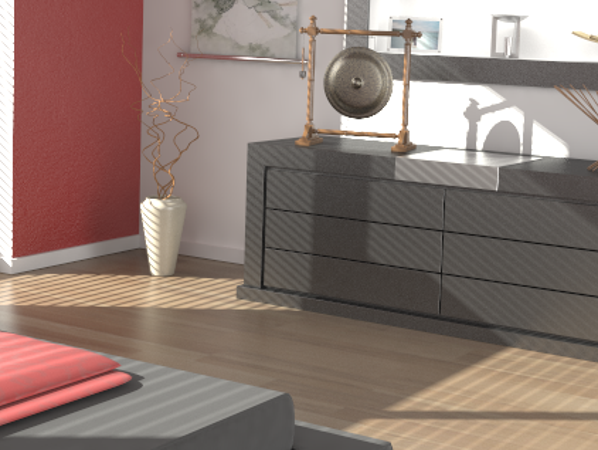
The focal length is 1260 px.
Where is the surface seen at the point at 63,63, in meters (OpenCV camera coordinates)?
(-1.00, -0.69, 5.36)

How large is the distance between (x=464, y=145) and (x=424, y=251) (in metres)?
0.66

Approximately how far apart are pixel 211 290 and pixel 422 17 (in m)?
1.40

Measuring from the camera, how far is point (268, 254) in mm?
4825

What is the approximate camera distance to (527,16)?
4871 mm

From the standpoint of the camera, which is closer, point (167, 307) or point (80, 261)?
point (167, 307)

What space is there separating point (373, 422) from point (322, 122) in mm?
2063

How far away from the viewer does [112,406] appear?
8.32 ft

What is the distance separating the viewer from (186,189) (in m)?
5.73

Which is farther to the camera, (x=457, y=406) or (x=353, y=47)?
(x=353, y=47)

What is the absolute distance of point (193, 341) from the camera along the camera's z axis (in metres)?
4.26

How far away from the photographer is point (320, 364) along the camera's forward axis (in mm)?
4023

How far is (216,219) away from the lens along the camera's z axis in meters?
5.65

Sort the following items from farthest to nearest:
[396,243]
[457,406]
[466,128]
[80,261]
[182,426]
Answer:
1. [80,261]
2. [466,128]
3. [396,243]
4. [457,406]
5. [182,426]

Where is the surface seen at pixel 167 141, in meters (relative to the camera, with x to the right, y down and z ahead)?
(-0.60, -0.38, 5.75)

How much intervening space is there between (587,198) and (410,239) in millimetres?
684

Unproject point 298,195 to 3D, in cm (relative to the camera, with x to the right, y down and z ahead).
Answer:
(0, -11, 472)

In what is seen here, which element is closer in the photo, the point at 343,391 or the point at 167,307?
the point at 343,391

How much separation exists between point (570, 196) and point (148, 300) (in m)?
1.68

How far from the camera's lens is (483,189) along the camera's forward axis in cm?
432

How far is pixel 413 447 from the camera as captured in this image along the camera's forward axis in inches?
129

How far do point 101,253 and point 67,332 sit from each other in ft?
4.50

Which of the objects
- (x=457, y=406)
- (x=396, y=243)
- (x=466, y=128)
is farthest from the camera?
(x=466, y=128)
